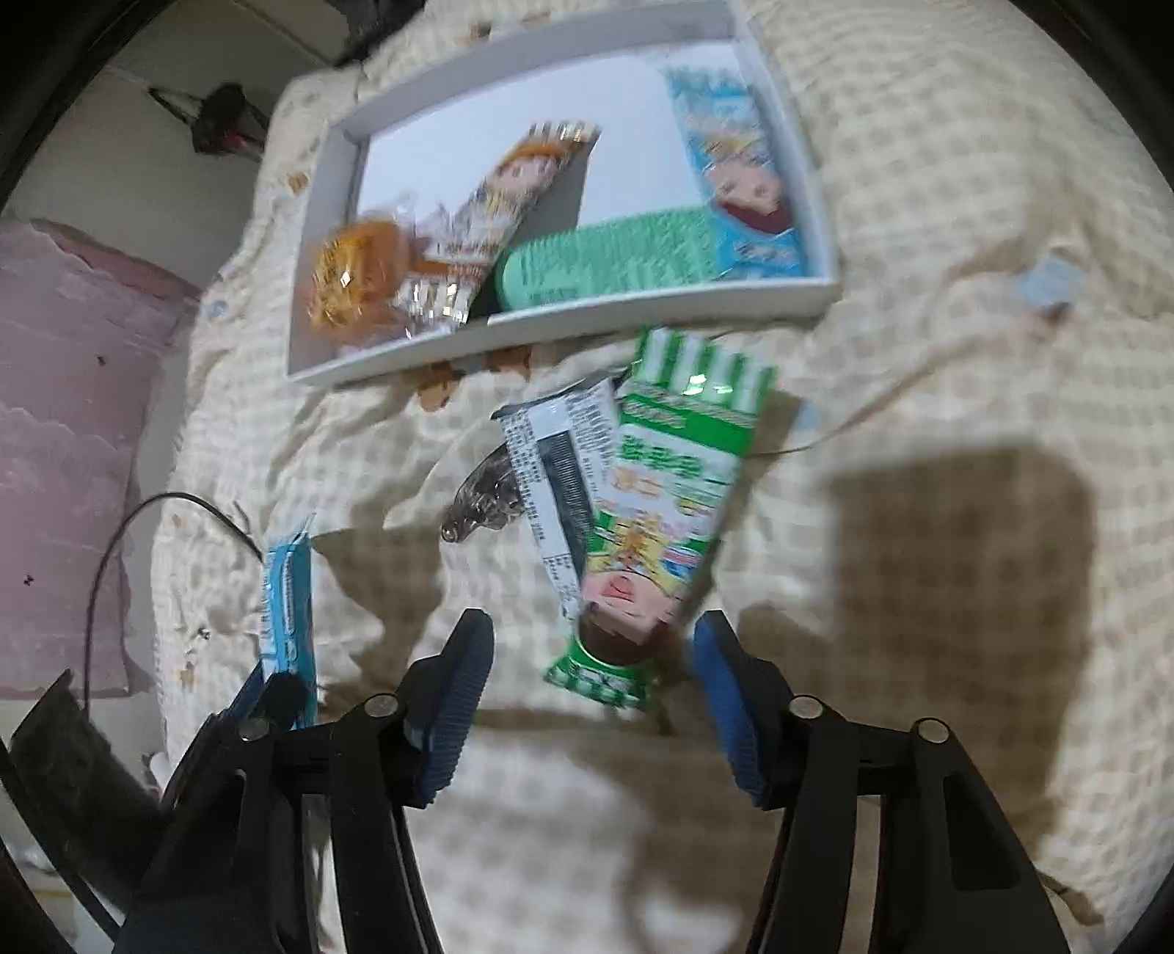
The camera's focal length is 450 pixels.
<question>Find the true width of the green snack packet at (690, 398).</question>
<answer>3.8 centimetres</answer>
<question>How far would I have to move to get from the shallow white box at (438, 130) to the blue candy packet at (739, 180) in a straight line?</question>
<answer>19.2 centimetres</answer>
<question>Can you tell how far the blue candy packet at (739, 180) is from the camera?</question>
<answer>13.5 centimetres</answer>
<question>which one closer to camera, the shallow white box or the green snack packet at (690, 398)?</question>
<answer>the green snack packet</answer>
